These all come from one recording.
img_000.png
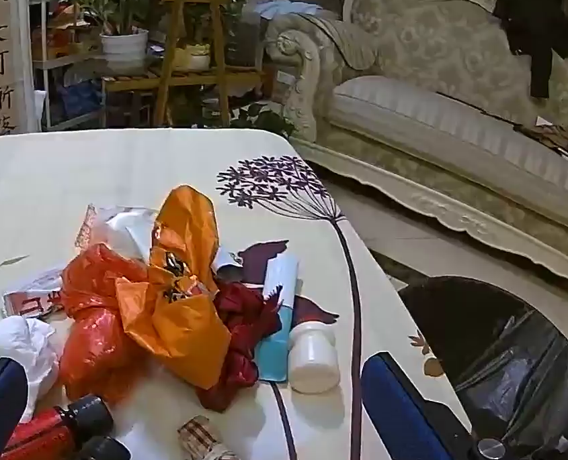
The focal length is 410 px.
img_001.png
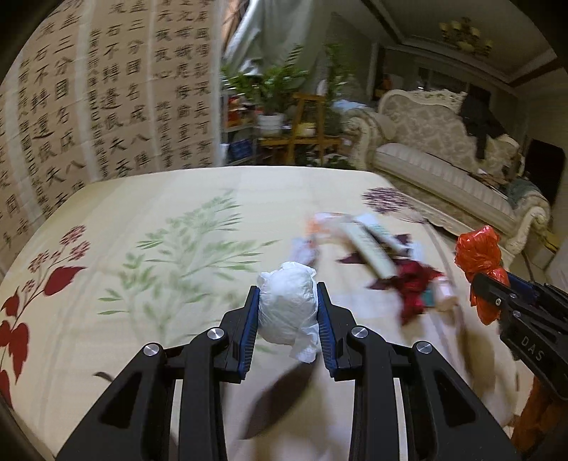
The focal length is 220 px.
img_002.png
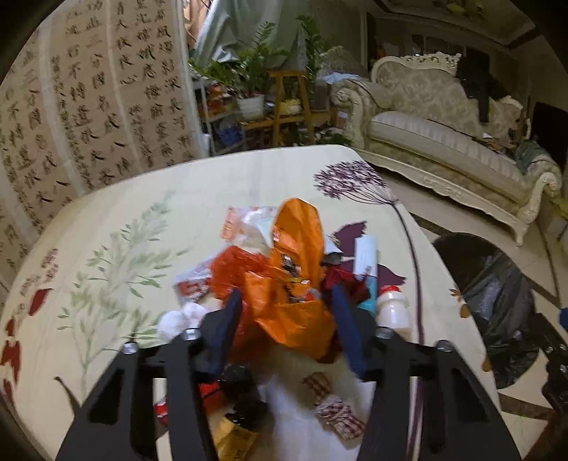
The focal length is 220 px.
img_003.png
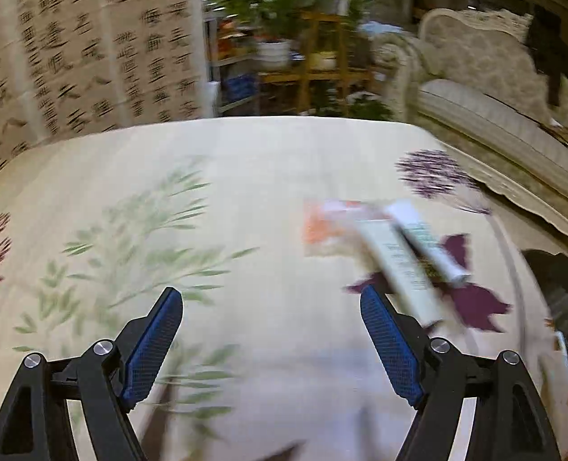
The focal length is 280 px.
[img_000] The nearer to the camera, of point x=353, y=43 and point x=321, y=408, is point x=321, y=408.
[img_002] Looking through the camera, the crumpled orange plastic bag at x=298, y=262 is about twelve centimetres away.
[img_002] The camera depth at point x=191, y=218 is twenty-six centimetres.
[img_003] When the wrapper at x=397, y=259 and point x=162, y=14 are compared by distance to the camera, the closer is the wrapper at x=397, y=259.
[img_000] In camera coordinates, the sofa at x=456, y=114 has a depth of one hundred forty-nine centimetres.
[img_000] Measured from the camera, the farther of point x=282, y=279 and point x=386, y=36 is point x=386, y=36.
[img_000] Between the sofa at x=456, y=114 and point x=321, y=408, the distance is one hundred fifty-five centimetres.
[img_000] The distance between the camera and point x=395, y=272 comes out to one hundred forty centimetres.
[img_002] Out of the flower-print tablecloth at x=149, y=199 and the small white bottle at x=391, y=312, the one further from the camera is the flower-print tablecloth.
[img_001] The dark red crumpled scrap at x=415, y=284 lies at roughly nineteen centimetres from the camera.
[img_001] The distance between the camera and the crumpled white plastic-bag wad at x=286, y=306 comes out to eleven centimetres.
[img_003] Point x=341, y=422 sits twelve centimetres from the camera.
